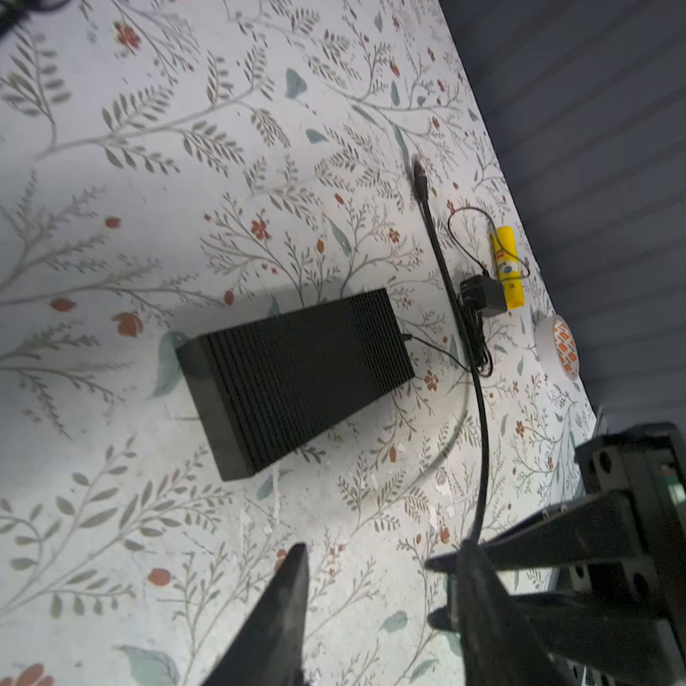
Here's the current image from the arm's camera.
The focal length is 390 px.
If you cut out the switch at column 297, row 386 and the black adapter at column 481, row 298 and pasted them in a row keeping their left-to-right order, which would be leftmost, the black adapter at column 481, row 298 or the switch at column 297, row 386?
The switch
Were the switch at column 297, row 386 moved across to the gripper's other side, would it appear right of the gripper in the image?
Yes
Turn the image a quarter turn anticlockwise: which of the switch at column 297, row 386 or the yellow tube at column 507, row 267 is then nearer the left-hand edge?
The yellow tube
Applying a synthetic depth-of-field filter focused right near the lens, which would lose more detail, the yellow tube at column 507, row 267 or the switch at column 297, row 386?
The yellow tube
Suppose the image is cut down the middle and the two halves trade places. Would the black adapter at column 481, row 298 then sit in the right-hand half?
No
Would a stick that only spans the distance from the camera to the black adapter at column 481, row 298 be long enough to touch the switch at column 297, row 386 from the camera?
Yes
